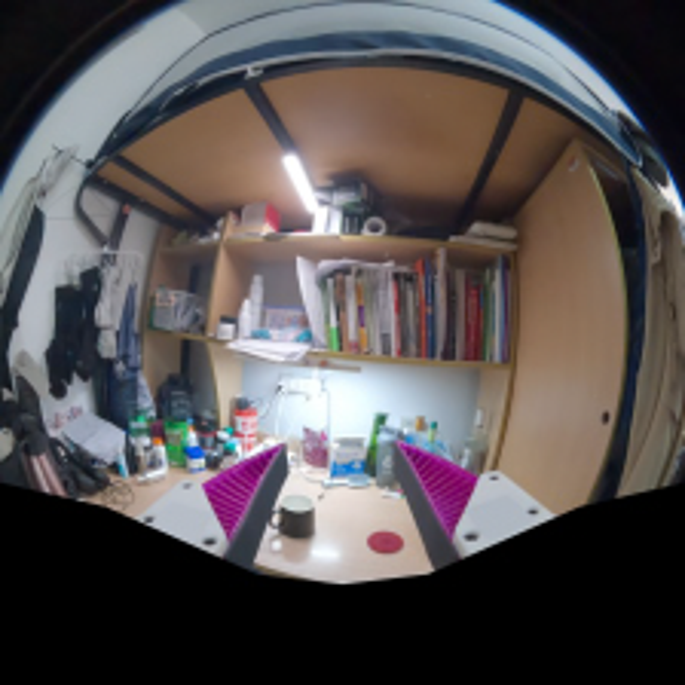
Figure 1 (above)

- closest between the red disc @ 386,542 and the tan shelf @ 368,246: red disc
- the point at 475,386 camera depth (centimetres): 110.2
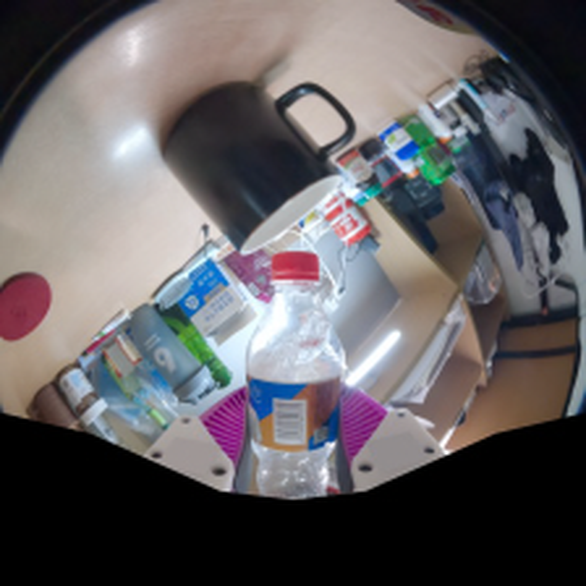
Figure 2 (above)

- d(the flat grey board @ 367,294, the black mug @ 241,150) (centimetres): 79.6
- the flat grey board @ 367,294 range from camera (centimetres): 83.6
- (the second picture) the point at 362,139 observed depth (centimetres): 40.4
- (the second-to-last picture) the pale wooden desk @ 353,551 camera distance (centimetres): 49.9
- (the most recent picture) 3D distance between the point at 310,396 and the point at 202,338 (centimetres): 46.9
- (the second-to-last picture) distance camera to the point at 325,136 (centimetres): 53.2
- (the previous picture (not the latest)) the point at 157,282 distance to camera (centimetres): 93.7
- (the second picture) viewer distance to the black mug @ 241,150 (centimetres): 10.6
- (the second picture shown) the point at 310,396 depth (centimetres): 9.4
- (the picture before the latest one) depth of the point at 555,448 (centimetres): 43.0
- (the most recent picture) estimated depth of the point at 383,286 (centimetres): 86.0
